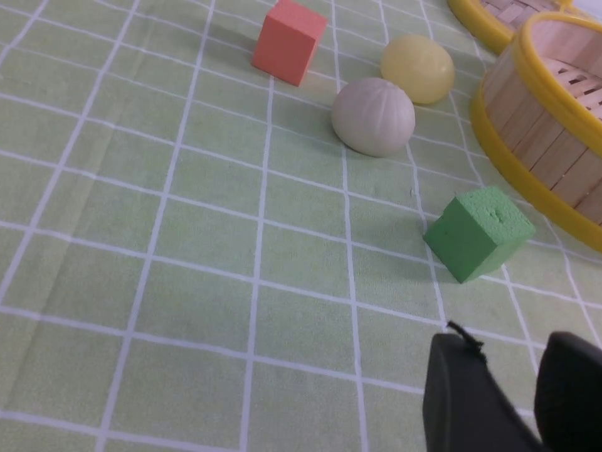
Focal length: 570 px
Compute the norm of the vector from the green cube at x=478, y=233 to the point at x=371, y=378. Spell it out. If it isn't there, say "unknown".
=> Ten centimetres.
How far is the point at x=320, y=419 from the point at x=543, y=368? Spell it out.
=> Twelve centimetres.
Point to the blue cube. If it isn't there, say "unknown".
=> unknown
